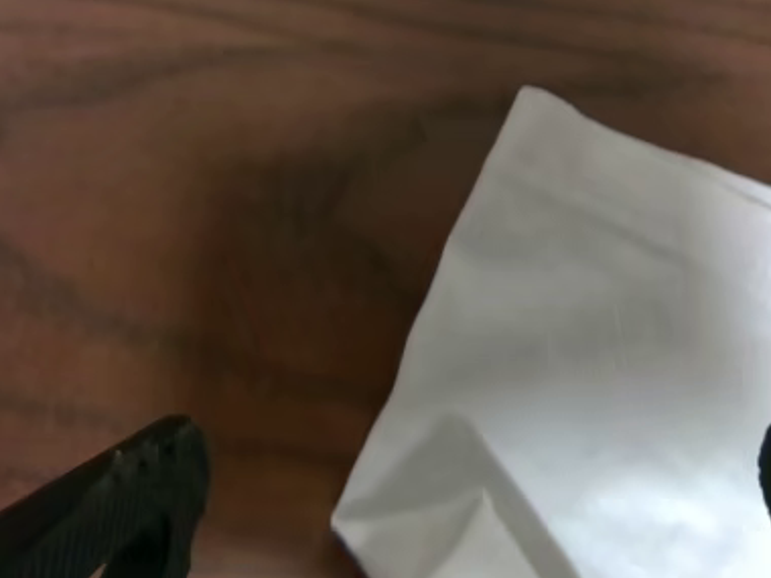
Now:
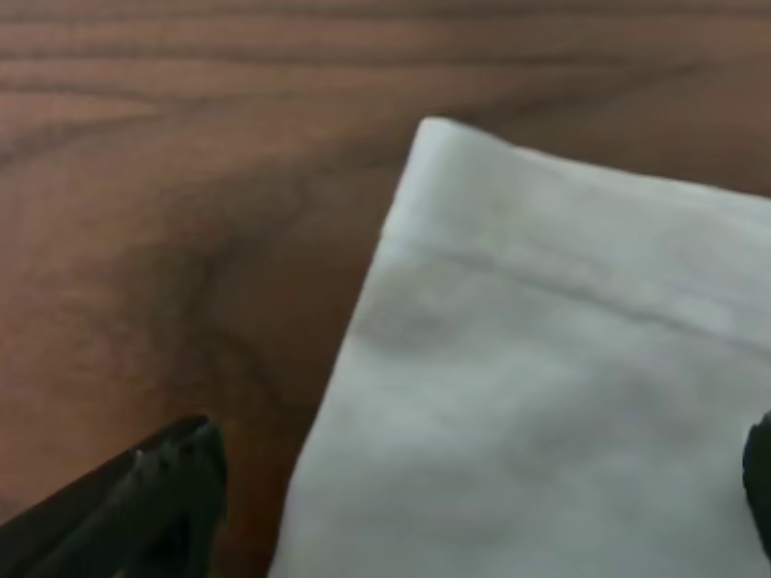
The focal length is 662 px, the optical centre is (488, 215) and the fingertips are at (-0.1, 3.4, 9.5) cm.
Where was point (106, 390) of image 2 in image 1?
[258, 263]
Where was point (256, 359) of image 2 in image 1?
[377, 252]
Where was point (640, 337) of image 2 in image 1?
[663, 271]
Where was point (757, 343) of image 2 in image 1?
[744, 287]
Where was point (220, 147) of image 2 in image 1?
[352, 83]
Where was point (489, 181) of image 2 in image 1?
[567, 142]
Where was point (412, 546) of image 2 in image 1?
[492, 402]
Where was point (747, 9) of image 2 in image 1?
[759, 38]
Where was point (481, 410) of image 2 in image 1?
[548, 308]
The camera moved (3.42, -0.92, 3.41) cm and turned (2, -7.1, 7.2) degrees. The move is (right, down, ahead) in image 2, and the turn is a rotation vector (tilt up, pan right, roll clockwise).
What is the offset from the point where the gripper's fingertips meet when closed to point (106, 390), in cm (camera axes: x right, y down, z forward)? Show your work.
In image 1: (258, 263)
Lens distortion: small
Corrected for the turn = (258, 263) rotated by (-2, 7.1, -7.2) degrees = (355, 307)
Disparity in x = 355 - 106 = 249 px
Pixels from centre = 355 - 488 = -133 px
Depth = (focal length · move right - pixels from centre · move ahead) / disparity = (662 · 3.42 - (-133) · 3.41) / 249 = (2264.04 - (-453.53)) / 249 = 2717.57 / 249 = 10.9 cm
Right of the camera = (x - centre x) · depth / focal length = (106 - 488) · 10.9 / 662 = -6.3 cm
Down from the camera = (y - centre y) · depth / focal length = (390 - 215) · 10.9 / 662 = 2.9 cm
From the fingertips = (right, down, depth) - fingertips = (-6.3, 2.9, 10.9) - (-0.1, 3.4, 9.5) = (-6.2, -0.5, 1.4) cm
Between the fingers? no
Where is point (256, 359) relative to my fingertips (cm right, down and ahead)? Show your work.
In image 1: (377, 252)
Lens distortion: small
Corrected for the turn = (377, 252) rotated by (-2, 7.1, -7.2) degrees = (467, 283)
Disparity in x = 467 - 256 = 211 px
Pixels from centre = 467 - 488 = -21 px
Depth = (focal length · move right - pixels from centre · move ahead) / disparity = (662 · 3.42 - (-21) · 3.41) / 211 = (2264.04 - (-71.61)) / 211 = 2335.65 / 211 = 11.1 cm
Right of the camera = (x - centre x) · depth / focal length = (256 - 488) · 11.1 / 662 = -3.9 cm
Down from the camera = (y - centre y) · depth / focal length = (359 - 215) · 11.1 / 662 = 2.4 cm
From the fingertips = (right, down, depth) - fingertips = (-3.9, 2.4, 11.1) - (-0.1, 3.4, 9.5) = (-3.8, -1.0, 1.6) cm
Between the fingers? no
